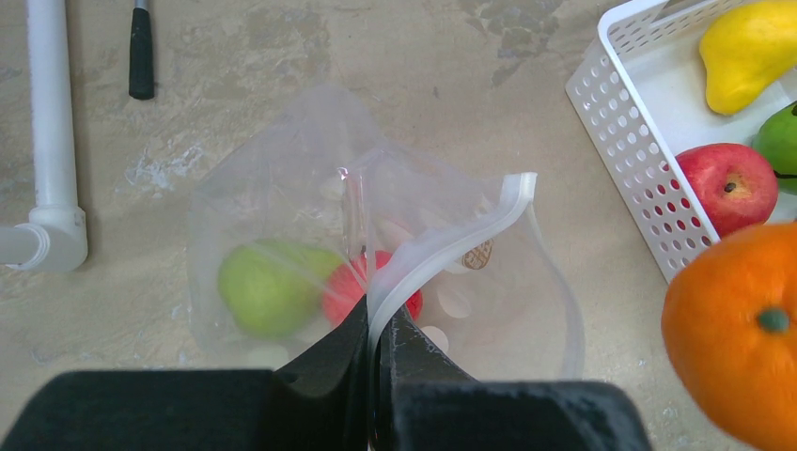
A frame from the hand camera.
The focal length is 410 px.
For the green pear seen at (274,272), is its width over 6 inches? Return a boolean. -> false
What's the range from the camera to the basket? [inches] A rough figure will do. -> roughly 11 inches
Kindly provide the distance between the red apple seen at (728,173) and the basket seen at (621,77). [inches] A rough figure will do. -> roughly 4 inches
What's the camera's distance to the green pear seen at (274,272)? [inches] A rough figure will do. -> roughly 11 inches
